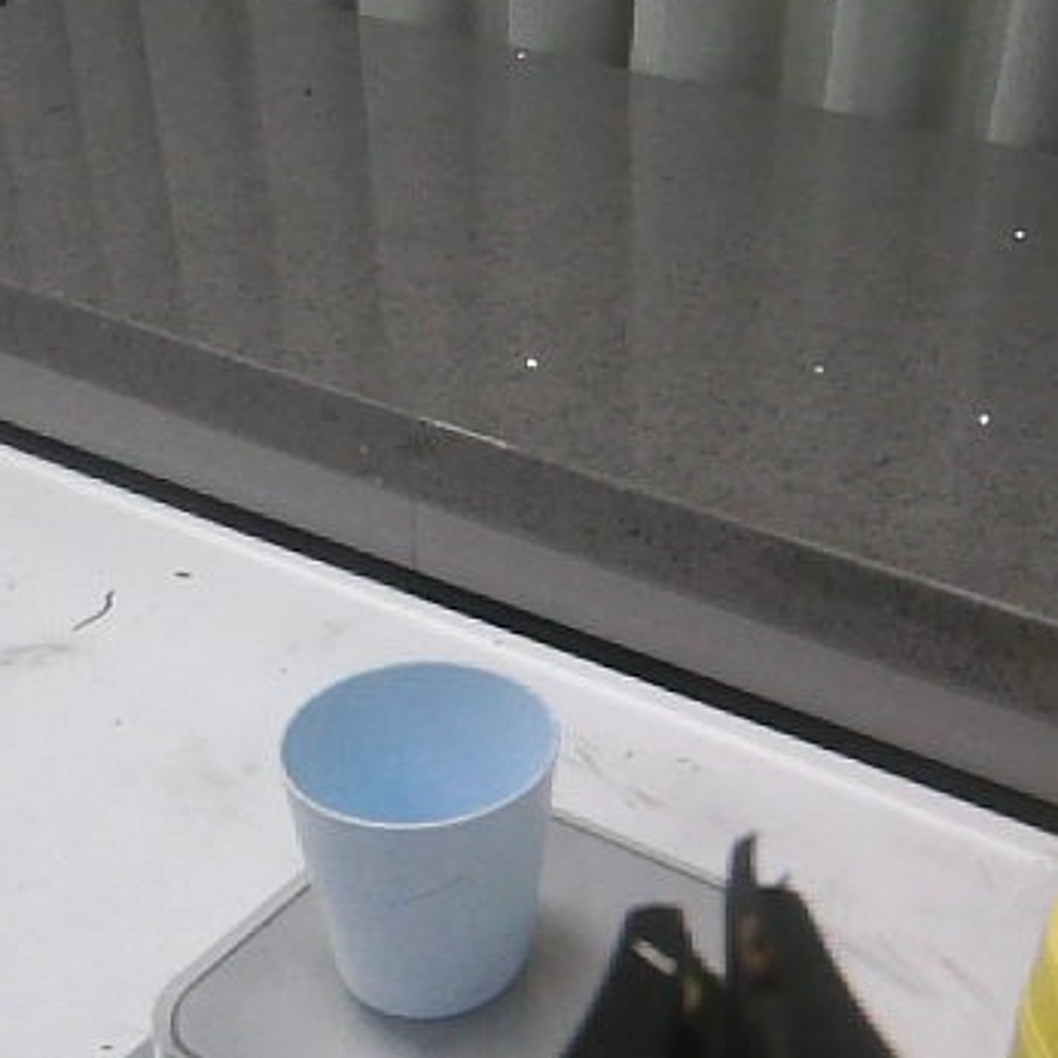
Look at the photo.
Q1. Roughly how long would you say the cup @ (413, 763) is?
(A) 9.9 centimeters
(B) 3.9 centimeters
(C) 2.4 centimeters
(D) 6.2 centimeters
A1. (A) 9.9 centimeters

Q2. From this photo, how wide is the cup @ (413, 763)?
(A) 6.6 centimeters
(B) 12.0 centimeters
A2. (A) 6.6 centimeters

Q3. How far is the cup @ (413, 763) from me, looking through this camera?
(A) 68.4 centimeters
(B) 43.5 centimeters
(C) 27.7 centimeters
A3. (B) 43.5 centimeters

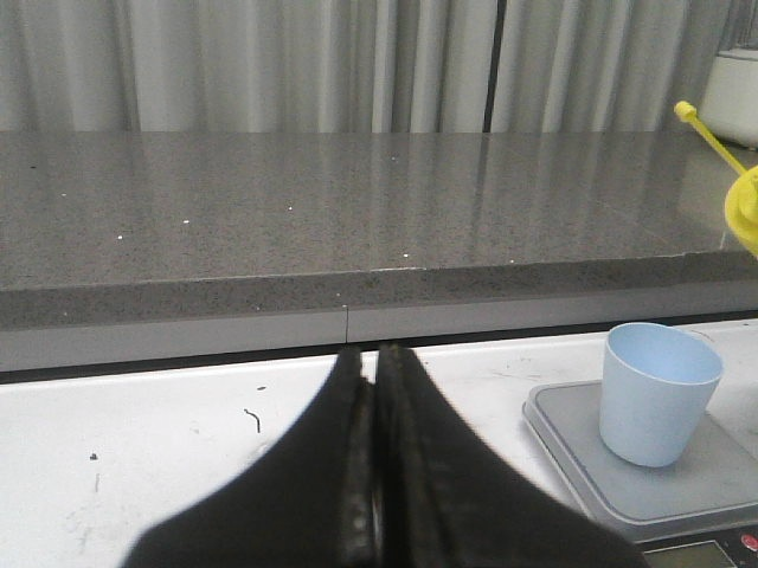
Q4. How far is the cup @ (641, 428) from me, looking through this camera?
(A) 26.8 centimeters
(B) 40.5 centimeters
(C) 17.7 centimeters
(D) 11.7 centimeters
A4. (B) 40.5 centimeters

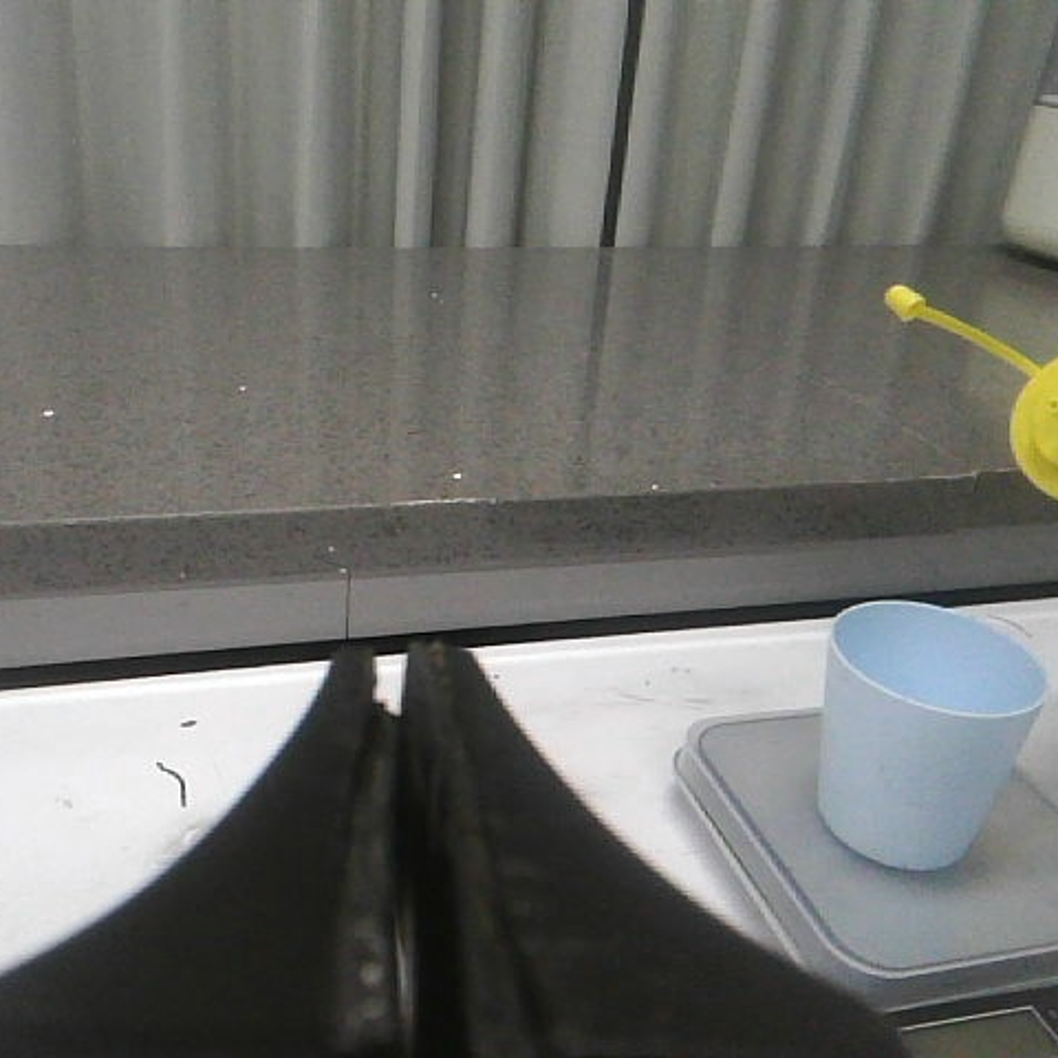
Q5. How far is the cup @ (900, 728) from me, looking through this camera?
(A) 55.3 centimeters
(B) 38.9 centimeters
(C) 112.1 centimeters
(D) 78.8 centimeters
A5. (B) 38.9 centimeters

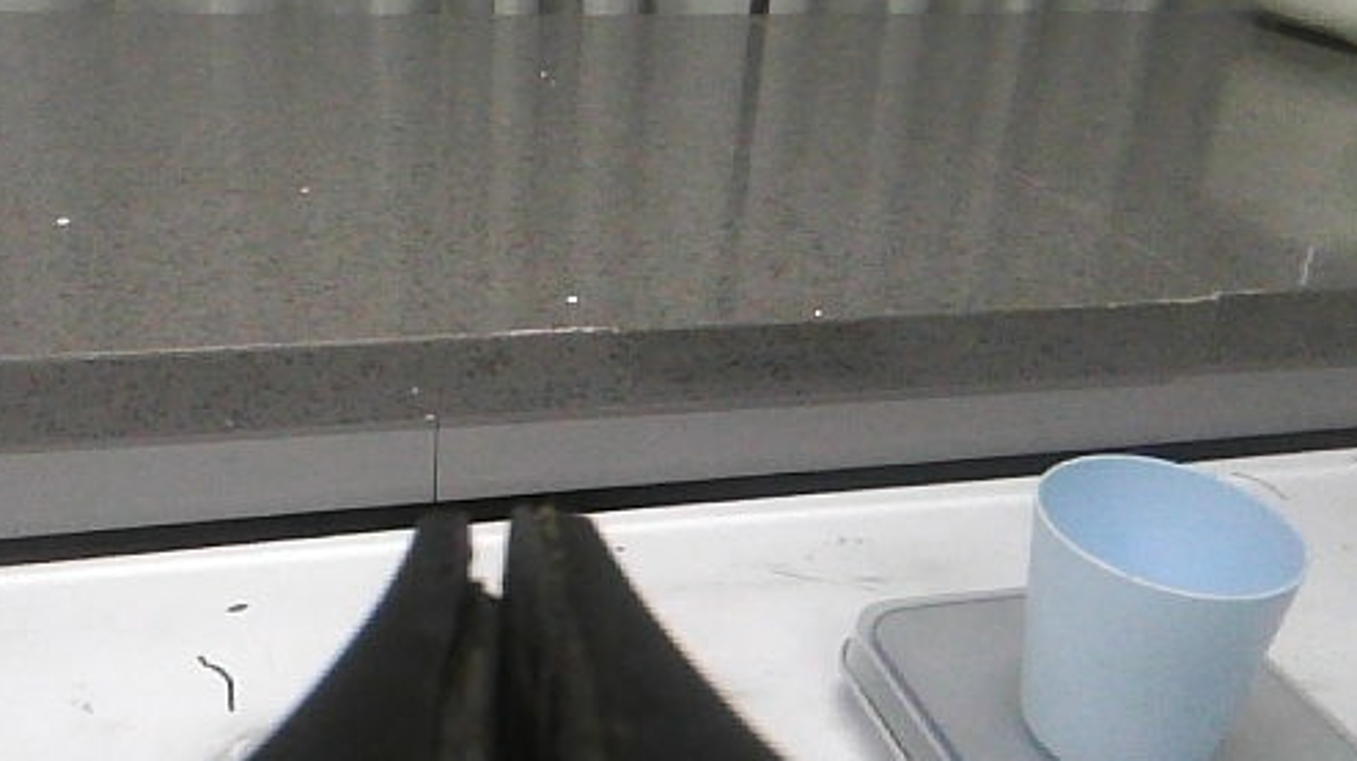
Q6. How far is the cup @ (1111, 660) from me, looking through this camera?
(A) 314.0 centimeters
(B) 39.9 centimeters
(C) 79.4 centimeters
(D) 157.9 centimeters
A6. (B) 39.9 centimeters

